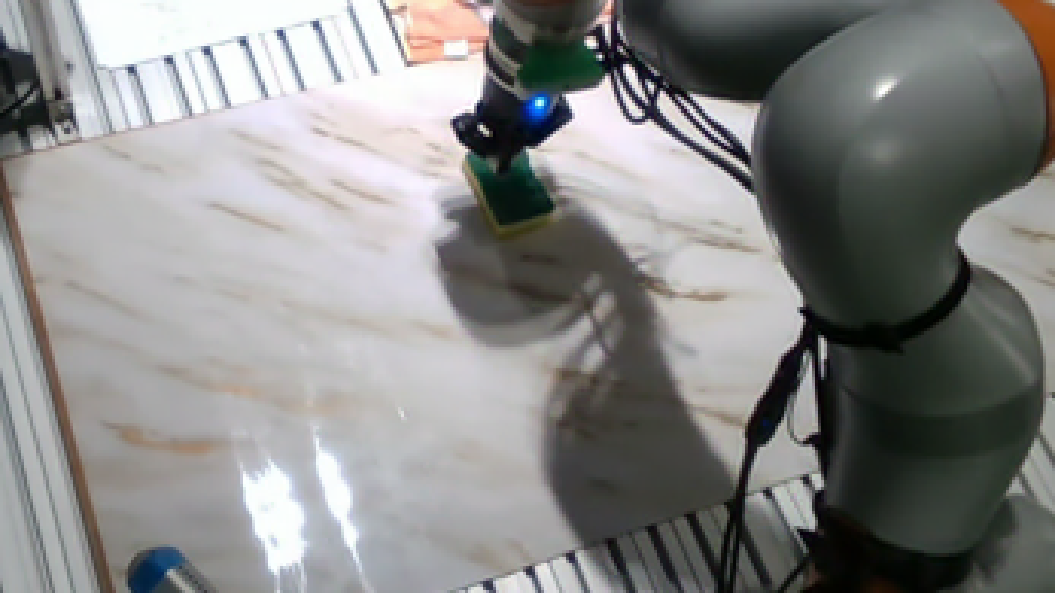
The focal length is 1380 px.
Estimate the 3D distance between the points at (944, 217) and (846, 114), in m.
0.089
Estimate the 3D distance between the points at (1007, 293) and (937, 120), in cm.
15.6
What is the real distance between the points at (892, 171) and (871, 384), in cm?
17.3
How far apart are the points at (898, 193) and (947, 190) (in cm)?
3.1
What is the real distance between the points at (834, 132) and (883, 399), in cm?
20.5
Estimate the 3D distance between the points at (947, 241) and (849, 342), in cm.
9.6
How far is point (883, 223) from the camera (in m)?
0.802
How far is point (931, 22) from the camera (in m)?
0.819
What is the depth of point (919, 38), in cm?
81.1
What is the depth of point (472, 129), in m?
1.365
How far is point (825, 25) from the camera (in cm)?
90.9
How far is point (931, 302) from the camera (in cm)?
83.8
